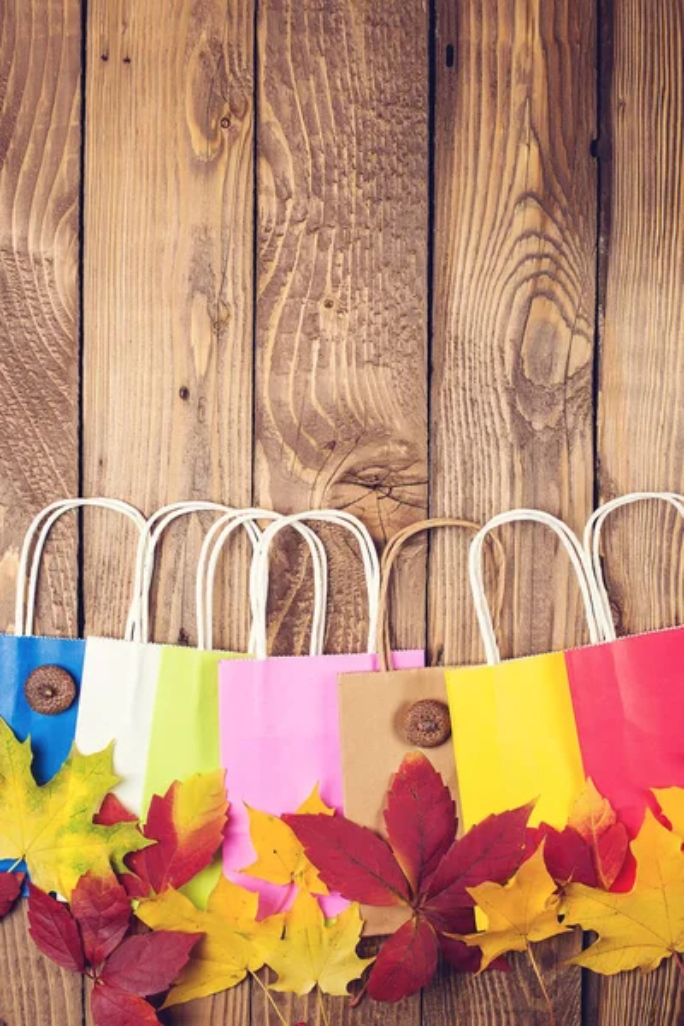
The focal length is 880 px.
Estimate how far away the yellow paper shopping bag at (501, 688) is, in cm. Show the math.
Opposite edges: (521, 509), (511, 809)
Physical size ≈ 25.4 cm
Size in pixels = sqrt((521 - 511)^2 + (809 - 509)^2) = 300 px
Distance from the camera = focal length * physical size / size in pixels = 880 * 25.4 / 300 = 74.5 cm
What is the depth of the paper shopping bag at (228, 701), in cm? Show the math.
Opposite edges: (256, 509), (233, 919)
Physical size ≈ 35.0 cm
Size in pixels = sqrt((256 - 233)^2 + (919 - 509)^2) = 411 px
Distance from the camera = focal length * physical size / size in pixels = 880 * 35.0 / 411 = 74.9 cm
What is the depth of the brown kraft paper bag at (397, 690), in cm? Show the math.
Opposite edges: (463, 518), (365, 933)
Physical size ≈ 36.1 cm
Size in pixels = sqrt((463 - 365)^2 + (933 - 518)^2) = 426 px
Distance from the camera = focal length * physical size / size in pixels = 880 * 36.1 / 426 = 74.6 cm
